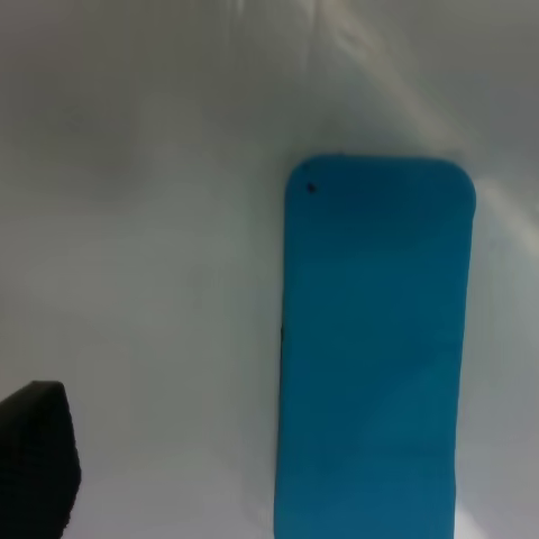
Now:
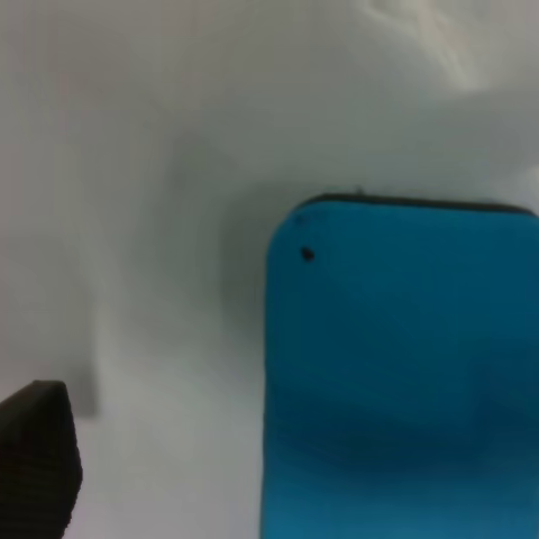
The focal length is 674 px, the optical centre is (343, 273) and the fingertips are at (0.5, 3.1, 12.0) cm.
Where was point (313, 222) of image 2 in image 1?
[314, 168]
